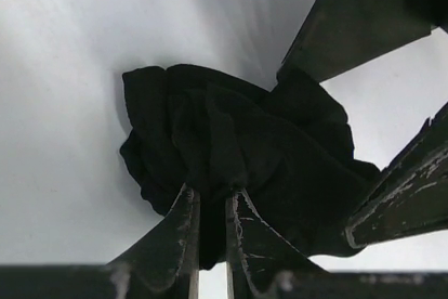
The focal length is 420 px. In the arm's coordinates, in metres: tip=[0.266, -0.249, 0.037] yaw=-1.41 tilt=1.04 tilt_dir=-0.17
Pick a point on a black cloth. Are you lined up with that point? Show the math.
Black cloth: pixel (183, 102)
Where the gripper would land, going straight down: (176, 184)
Offset right in the picture ≈ -0.006 m
Offset up in the picture ≈ 0.030 m
Picture right, in the arm's axes = (cos(yaw), sin(yaw)) = (cos(-1.41), sin(-1.41)) = (0.160, -0.987)
Picture up, in the arm's axes = (-sin(yaw), cos(yaw)) = (0.987, 0.160)
Move = offset right * picture right + offset up * picture up = -0.006 * (0.160, -0.987) + 0.030 * (0.987, 0.160) = (0.029, 0.011) m
Target = tip + move = (0.266, -0.249) + (0.029, 0.011) = (0.295, -0.238) m
Distance to move = sqrt(0.029^2 + 0.011^2) = 0.031 m
Lined up (within 0.02 m)? 0.031 >= 0.02, so no
